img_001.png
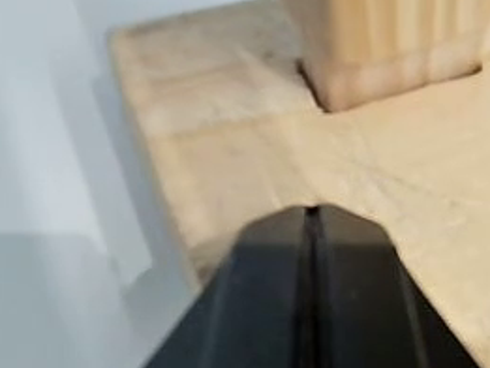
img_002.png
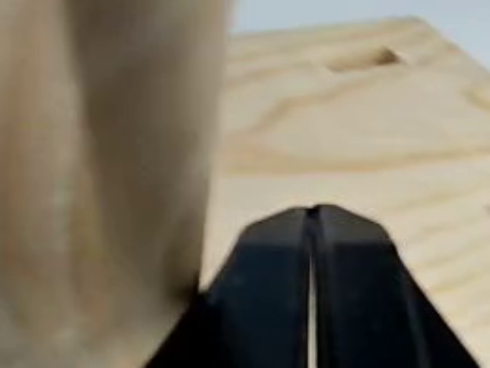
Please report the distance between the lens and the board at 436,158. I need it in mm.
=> Around 190 mm
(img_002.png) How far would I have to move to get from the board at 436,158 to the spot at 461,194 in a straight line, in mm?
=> Around 17 mm
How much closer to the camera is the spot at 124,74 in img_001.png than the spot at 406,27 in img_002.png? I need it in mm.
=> 133 mm
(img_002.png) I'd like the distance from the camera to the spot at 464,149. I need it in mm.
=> Around 197 mm
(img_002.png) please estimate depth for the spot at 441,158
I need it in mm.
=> Around 190 mm
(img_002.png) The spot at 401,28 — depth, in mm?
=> Around 253 mm
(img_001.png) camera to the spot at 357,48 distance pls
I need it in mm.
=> Around 106 mm
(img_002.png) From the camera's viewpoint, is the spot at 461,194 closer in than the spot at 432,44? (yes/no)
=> Yes
